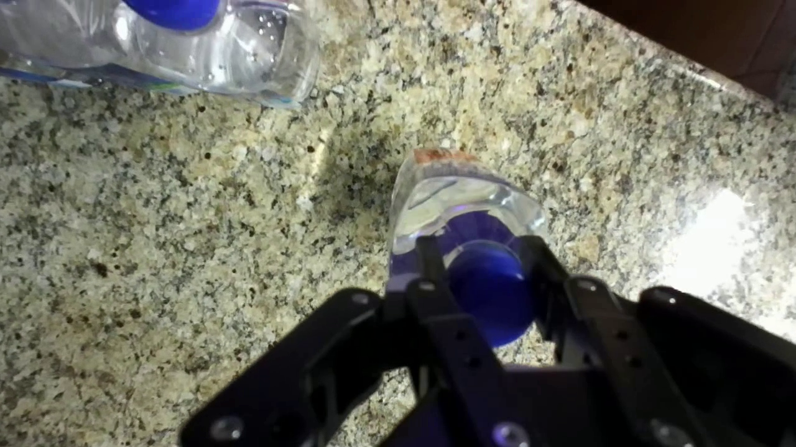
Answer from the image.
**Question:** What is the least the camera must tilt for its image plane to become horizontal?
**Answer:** Approx. 10 deg.

